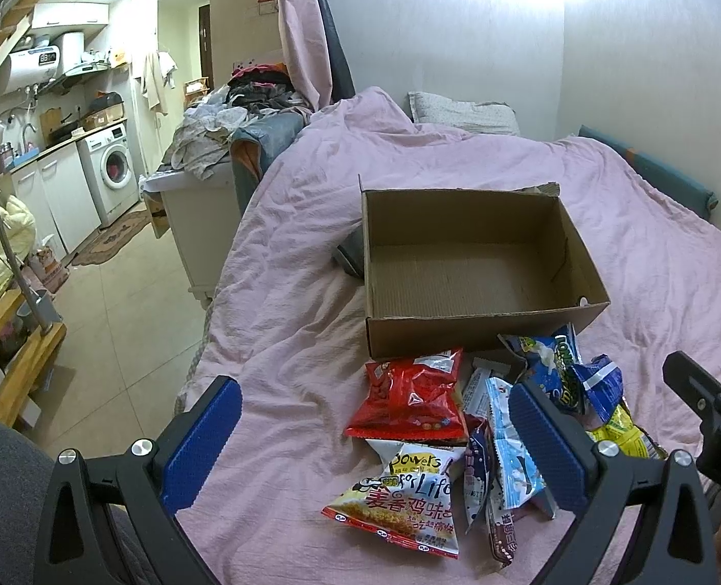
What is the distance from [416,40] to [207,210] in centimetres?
144.8

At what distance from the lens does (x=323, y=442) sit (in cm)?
26.9

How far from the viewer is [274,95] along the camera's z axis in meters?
0.877

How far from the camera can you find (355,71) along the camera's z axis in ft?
4.625

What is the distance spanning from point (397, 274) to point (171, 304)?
1148 mm

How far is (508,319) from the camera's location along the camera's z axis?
0.919 ft

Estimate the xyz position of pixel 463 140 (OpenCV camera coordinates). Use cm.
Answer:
(38.8, -58.6, 106.5)

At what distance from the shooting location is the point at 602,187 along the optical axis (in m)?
0.785

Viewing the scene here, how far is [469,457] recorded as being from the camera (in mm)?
204

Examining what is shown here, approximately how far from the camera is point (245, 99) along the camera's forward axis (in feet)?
2.744

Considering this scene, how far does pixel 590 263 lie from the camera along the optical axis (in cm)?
31.0

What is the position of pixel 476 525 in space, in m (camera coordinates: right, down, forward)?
(0.091, 0.190, 0.191)

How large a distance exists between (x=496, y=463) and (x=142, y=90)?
10.866ft

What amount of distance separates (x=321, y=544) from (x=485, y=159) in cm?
108.7

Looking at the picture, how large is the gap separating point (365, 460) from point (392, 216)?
0.298 m

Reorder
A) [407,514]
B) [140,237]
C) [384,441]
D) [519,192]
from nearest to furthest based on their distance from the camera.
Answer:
1. [407,514]
2. [384,441]
3. [519,192]
4. [140,237]

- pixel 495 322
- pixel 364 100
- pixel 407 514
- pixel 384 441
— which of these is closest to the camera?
pixel 407 514

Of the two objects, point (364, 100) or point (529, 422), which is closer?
point (529, 422)

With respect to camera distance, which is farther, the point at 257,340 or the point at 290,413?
the point at 257,340

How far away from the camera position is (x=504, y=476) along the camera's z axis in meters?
0.179

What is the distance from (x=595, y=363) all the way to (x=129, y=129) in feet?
10.910

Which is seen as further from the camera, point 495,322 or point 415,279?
point 415,279

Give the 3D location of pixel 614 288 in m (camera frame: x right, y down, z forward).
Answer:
(0.439, -0.006, 0.417)
